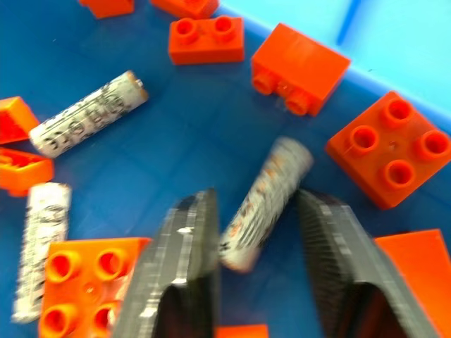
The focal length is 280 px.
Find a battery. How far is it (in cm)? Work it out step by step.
Position in the image: (122, 94)
Opposite edges: (36, 147), (142, 83)
Apparent size = sqrt((142 - 36)^2 + (147 - 83)^2) = 124 px
Real size ≈ 4.8 cm
Distance = focal length * real size / apparent size = 280 * 4.8 / 124 = 10.8 cm
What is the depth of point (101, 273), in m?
0.083
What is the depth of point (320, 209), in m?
0.074
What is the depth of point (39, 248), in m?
0.097
